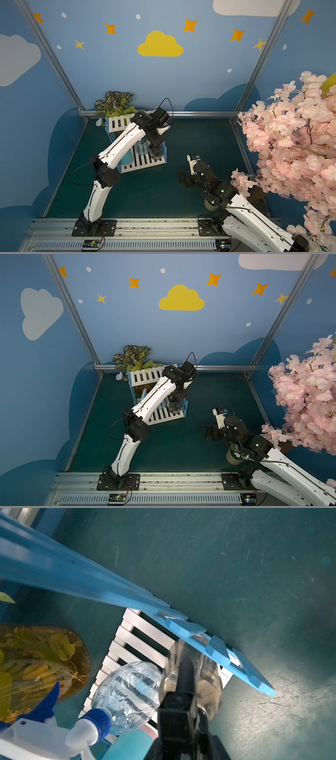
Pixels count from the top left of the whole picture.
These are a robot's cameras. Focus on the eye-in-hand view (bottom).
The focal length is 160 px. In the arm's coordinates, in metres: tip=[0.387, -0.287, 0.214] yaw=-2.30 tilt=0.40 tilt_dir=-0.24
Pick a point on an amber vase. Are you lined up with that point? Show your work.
Amber vase: at (34, 660)
Spot straight below the gripper: (209, 656)
Gap right in the image ≈ -0.255 m
Gap up in the image ≈ 0.005 m (measured in the arm's xy plane; from this camera angle, the point appears below the landing spot)
Image right, in the arm's axes = (cos(yaw), sin(yaw)) = (cos(-2.30), sin(-2.30)) = (-0.666, -0.746)
Image up, in the arm's axes = (-sin(yaw), cos(yaw)) = (0.746, -0.666)
Move = gap right × image right + gap up × image up = -0.255 × (-0.666, -0.746) + 0.005 × (0.746, -0.666) = (0.174, 0.187) m
Goal = tip + move = (0.387, -0.287) + (0.174, 0.187) = (0.561, -0.100) m
Length of the move = √(0.174² + 0.187²) = 0.255 m
Lined up (within 0.02 m)? 0.255 ≥ 0.02, so no
